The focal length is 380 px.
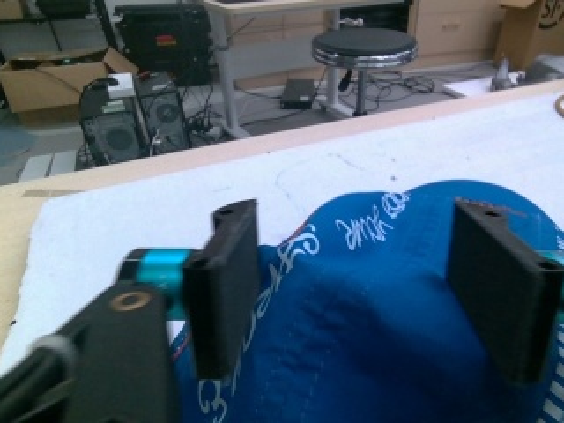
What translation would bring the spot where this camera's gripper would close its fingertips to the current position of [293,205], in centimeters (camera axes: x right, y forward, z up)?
(-1.1, 19.0, 1.2)

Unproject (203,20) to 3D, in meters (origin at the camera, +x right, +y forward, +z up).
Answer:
(-0.489, 2.452, 1.205)

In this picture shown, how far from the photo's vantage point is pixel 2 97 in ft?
7.816

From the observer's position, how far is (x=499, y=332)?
0.075 meters

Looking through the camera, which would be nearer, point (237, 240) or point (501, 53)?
point (237, 240)

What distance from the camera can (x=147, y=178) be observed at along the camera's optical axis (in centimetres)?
38.0

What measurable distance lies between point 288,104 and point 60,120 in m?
1.238

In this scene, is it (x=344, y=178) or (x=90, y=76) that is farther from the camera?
(x=90, y=76)

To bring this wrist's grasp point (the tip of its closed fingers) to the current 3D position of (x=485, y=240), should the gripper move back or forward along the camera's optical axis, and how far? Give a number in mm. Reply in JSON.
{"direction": "back", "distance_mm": 30}

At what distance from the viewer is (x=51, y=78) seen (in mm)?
2067

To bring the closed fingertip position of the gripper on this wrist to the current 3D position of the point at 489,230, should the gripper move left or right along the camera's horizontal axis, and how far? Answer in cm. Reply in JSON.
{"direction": "right", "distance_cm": 2.6}

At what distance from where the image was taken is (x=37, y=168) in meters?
1.441

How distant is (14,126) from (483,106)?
242.5 cm

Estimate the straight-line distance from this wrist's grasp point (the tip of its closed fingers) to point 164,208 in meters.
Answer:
0.227

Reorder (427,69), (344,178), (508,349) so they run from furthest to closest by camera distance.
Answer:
(427,69) > (344,178) > (508,349)

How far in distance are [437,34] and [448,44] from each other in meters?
0.133

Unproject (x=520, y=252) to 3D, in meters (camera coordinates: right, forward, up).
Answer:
(0.047, 0.072, -0.008)

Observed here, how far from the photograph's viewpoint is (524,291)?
0.222ft

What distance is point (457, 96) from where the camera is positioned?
7.375ft

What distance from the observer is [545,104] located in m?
0.444

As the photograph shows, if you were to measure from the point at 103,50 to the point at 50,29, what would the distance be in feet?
1.393

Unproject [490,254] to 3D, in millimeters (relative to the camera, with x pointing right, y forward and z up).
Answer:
(45, 79, -9)

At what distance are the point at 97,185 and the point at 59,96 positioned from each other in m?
2.085

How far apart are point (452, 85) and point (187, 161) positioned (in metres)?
2.379

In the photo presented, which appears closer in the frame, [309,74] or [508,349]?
[508,349]

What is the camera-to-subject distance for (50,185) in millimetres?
380

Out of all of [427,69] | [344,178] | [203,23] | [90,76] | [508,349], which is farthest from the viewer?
[427,69]
